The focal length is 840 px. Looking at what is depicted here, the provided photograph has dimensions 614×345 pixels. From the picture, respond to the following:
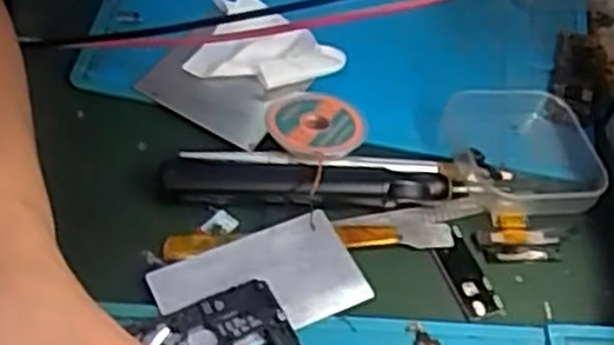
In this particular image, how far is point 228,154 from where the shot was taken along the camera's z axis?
37.0 centimetres

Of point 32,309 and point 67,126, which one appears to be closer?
point 32,309

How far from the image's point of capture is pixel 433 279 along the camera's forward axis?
0.348m

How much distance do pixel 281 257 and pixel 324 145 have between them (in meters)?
0.054

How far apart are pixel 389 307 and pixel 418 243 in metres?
0.036

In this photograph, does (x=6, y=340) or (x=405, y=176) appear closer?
(x=6, y=340)

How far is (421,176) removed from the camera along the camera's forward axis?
1.199ft

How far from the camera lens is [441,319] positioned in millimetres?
336

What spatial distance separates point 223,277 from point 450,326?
92 mm

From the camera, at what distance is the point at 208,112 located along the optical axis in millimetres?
387

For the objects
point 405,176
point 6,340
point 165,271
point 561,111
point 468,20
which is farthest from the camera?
point 468,20

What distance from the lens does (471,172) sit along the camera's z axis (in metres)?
0.376

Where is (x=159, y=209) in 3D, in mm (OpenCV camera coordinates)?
(-63, 16, 354)

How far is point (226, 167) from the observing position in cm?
36.1

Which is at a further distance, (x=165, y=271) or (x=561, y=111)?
(x=561, y=111)

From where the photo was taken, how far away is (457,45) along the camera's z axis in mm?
431

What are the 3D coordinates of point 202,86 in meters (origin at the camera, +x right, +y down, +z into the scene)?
(-0.050, -0.041, 0.398)

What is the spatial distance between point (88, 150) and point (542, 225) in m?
0.201

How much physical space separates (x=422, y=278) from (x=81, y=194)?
0.147 m

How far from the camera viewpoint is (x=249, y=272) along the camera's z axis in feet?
1.093

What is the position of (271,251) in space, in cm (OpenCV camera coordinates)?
(-1.5, 3.2, 34.3)

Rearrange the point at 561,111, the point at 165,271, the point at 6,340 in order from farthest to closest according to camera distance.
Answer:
the point at 561,111, the point at 165,271, the point at 6,340

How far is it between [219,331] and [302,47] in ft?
0.491
